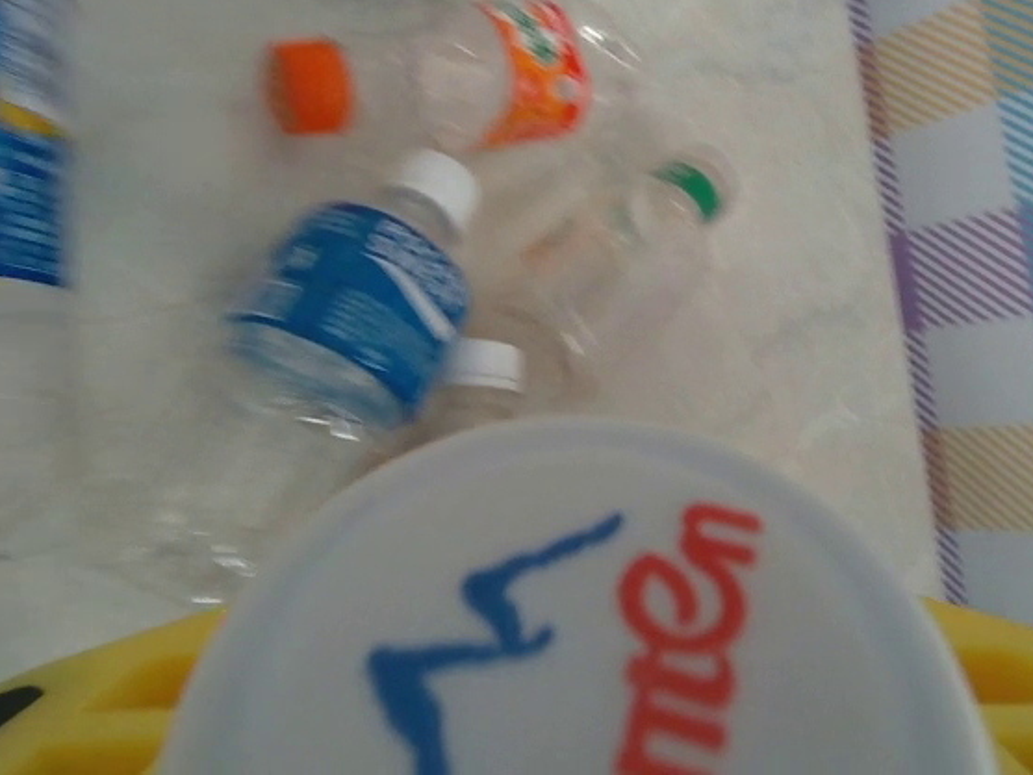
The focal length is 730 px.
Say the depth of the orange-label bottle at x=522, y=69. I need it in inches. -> 10.3
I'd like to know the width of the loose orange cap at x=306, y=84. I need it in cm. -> 2.7
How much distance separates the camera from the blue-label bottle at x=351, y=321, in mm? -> 201
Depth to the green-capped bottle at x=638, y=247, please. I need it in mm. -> 367
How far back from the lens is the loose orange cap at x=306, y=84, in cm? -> 22.7
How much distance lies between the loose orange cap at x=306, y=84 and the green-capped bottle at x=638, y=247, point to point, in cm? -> 18.6
